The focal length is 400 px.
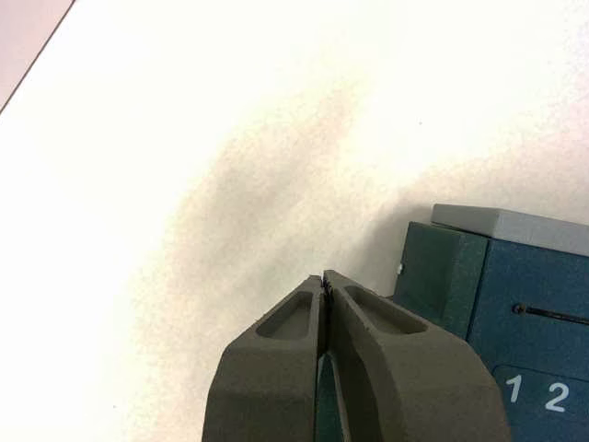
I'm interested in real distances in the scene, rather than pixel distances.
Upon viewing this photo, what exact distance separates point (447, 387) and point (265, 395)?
0.032 m

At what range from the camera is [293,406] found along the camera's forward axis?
0.225ft

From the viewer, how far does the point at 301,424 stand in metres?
0.068

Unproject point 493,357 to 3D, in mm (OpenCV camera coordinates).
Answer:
(63, 43, 125)

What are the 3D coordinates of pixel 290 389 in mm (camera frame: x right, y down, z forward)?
(-1, 30, 70)

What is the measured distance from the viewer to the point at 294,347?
0.083 meters

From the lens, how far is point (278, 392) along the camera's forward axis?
7.0 cm

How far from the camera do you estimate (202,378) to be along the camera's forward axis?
19.6 cm

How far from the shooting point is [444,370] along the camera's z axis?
73 mm

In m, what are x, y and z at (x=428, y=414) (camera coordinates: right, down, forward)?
(0.023, 0.034, 0.069)

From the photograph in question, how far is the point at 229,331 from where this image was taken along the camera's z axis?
194mm

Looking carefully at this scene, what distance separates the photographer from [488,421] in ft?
0.227

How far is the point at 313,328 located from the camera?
95 millimetres
